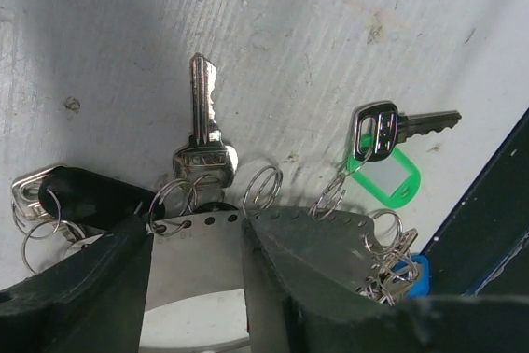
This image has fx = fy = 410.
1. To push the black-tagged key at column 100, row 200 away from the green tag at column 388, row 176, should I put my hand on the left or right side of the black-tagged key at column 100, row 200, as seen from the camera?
Right.
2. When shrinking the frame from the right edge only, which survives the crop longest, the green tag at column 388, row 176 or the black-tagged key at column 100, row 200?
The black-tagged key.
